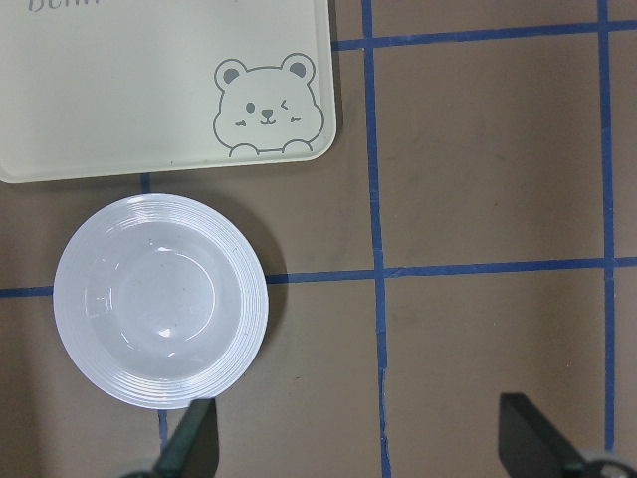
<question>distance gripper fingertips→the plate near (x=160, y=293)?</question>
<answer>Approx. 388 mm.</answer>
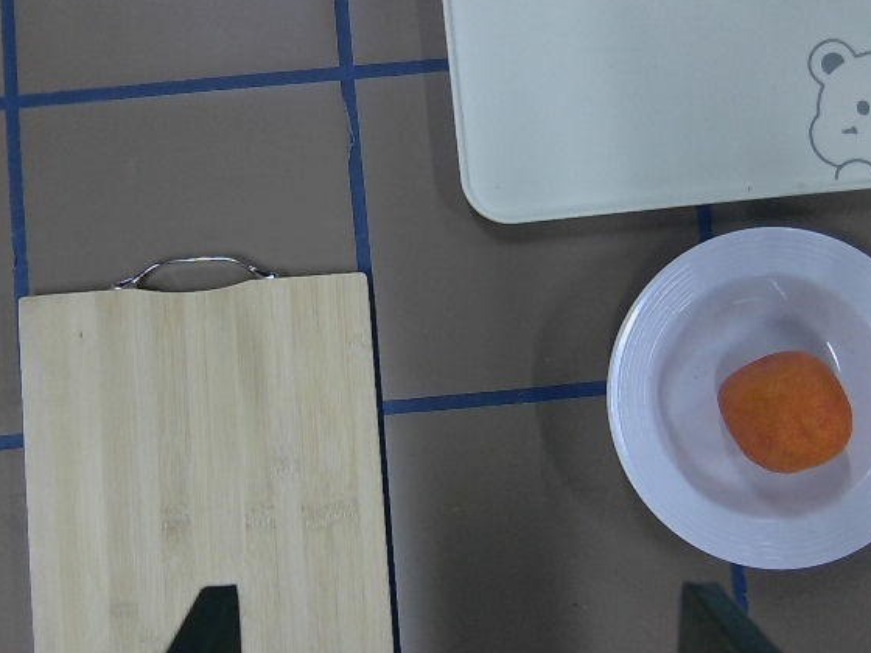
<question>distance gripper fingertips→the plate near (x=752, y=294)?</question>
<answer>Approx. 411 mm.</answer>
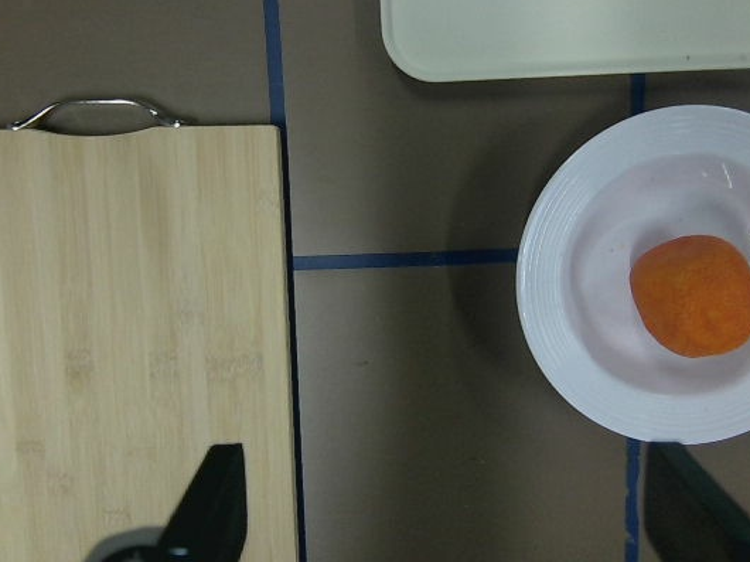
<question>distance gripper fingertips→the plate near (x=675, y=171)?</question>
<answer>Approx. 335 mm.</answer>
